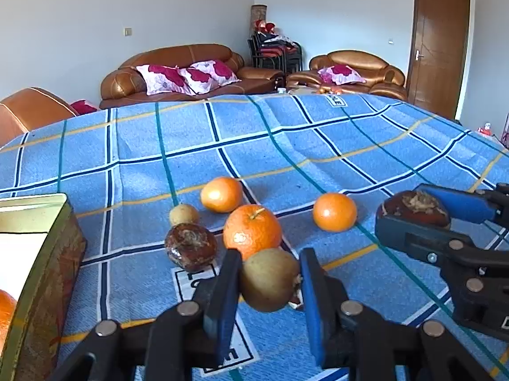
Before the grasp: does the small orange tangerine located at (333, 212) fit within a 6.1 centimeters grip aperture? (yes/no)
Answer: Yes
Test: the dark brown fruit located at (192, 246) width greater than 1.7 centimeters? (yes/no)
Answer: Yes
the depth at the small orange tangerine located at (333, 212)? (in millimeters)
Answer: 236 millimeters
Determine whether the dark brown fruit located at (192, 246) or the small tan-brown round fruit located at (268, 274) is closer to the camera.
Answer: The small tan-brown round fruit
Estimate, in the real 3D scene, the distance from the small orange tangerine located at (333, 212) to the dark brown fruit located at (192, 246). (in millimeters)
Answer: 123 millimeters
